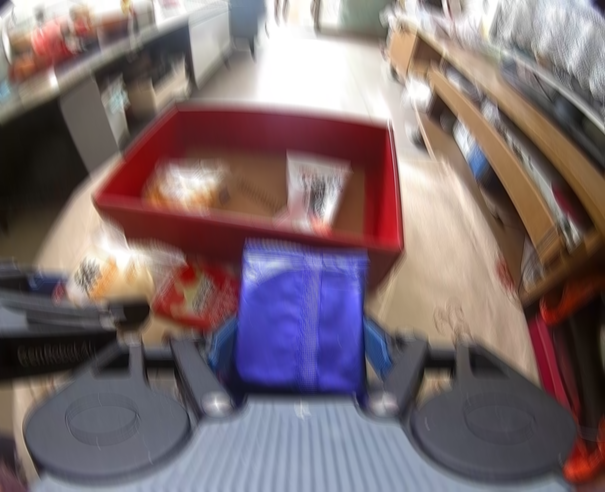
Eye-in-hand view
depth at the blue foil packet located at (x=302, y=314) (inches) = 5.0
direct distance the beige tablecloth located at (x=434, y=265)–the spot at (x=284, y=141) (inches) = 9.0
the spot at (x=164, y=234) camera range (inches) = 9.1
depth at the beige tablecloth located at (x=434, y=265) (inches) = 10.6
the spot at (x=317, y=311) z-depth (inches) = 5.1
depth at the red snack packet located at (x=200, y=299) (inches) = 9.1
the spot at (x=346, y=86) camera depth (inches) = 46.0
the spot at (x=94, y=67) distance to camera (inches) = 13.3
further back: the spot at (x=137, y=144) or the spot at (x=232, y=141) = spot at (x=232, y=141)
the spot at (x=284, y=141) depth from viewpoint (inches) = 13.1
